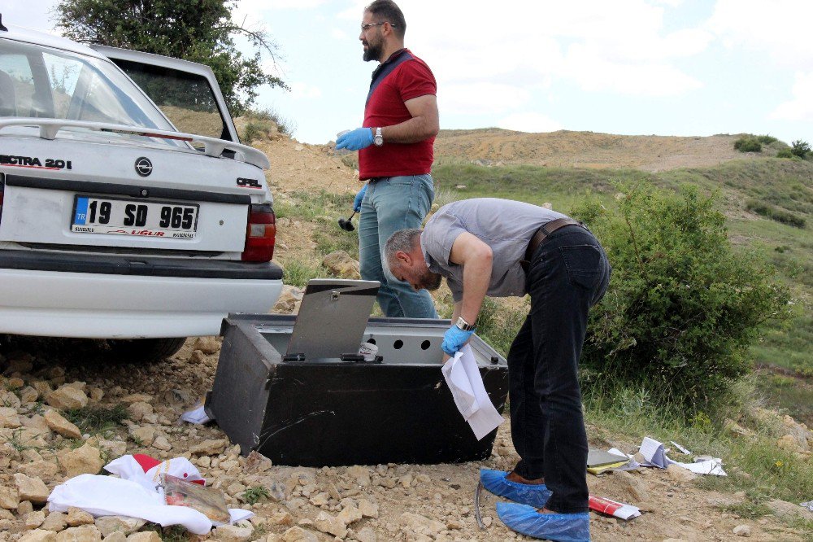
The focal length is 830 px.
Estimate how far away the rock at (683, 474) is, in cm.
441.8
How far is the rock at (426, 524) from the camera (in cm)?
327.1
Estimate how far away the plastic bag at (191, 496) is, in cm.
304.3
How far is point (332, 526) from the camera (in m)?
3.107
